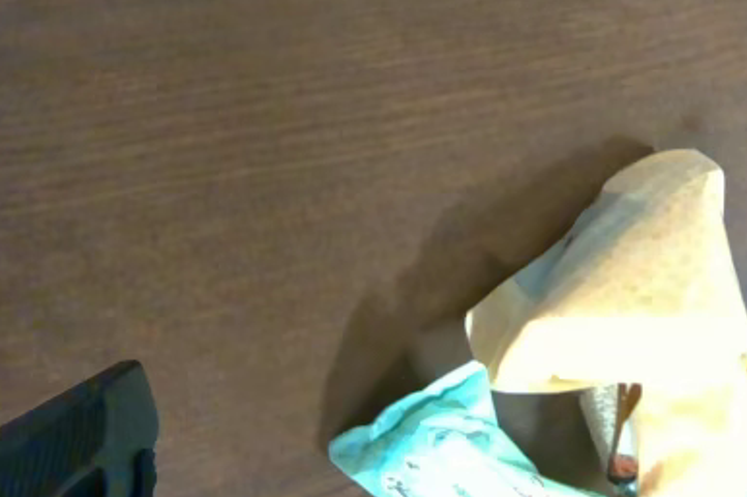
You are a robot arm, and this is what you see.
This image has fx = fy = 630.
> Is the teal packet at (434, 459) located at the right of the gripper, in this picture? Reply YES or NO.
NO
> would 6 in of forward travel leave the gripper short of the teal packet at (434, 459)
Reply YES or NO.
NO
